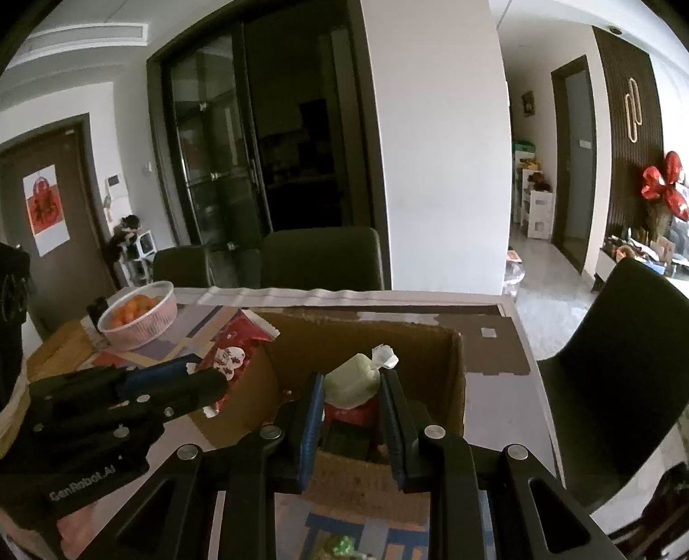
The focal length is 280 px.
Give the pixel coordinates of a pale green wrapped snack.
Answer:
[354,381]

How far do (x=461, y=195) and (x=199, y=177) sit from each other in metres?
1.662

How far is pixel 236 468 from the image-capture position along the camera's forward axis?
5.8 cm

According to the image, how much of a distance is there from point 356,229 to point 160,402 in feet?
2.325

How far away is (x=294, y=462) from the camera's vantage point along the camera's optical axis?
0.066 metres

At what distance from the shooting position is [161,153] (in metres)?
1.568

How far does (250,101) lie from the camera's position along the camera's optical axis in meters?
1.356

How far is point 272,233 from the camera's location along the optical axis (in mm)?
848

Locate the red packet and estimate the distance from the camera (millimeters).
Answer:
(231, 354), 143 millimeters

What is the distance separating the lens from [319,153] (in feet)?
4.935

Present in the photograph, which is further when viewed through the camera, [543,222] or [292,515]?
[543,222]

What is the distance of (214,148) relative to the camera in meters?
1.560

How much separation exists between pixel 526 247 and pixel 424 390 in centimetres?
311.2

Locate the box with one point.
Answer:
(456, 376)

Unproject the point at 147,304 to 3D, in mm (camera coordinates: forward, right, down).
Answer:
(623, -537, 55)

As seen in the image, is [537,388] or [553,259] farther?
[553,259]

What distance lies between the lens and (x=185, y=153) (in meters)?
1.631

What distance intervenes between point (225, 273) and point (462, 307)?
6.110 ft

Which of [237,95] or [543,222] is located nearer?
[237,95]

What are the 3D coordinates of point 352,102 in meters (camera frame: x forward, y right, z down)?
(1.235, 0.037, -0.913)
